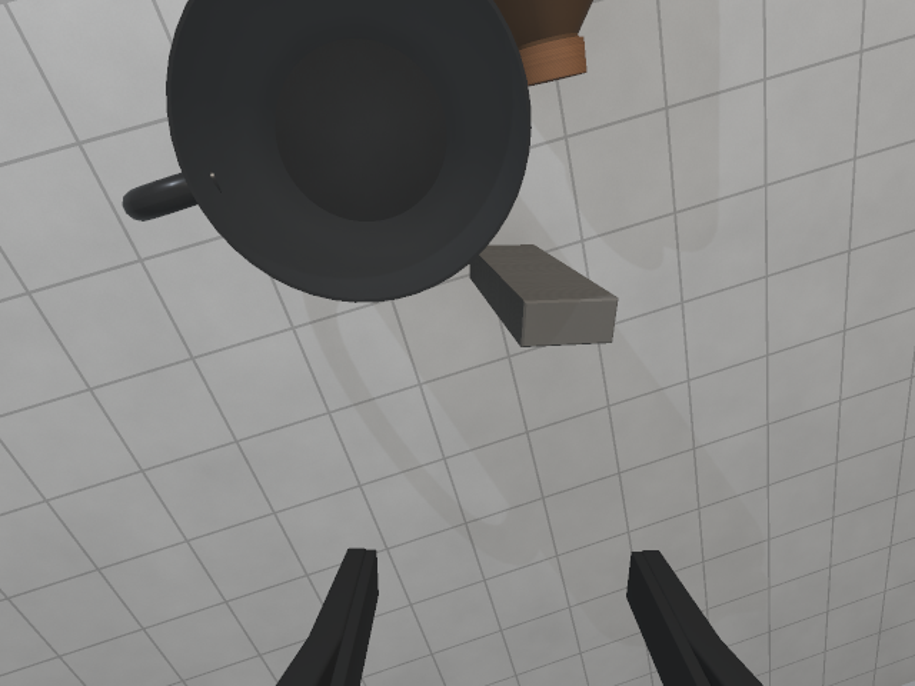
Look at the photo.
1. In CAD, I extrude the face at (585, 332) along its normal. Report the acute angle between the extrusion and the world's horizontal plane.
90°.
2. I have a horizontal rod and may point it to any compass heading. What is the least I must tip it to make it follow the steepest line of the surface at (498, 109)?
88°.
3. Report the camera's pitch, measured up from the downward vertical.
24°.
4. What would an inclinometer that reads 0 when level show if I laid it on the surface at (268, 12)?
87°.
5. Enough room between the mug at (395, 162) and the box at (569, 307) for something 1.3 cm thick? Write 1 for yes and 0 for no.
1
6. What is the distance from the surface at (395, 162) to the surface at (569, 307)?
12.2 cm.
